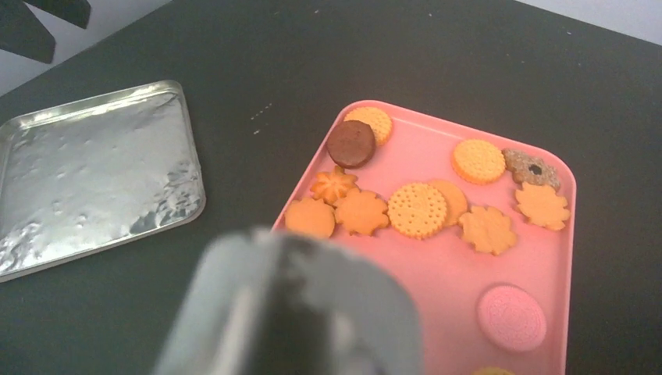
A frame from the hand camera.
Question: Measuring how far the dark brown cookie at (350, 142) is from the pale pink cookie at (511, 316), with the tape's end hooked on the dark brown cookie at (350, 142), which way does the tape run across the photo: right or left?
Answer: right

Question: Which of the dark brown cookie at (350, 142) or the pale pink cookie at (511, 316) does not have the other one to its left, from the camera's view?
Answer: the dark brown cookie

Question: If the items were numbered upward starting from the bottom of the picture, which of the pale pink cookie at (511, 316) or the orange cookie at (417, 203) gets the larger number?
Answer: the orange cookie

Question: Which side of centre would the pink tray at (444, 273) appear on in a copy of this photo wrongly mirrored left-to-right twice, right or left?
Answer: right

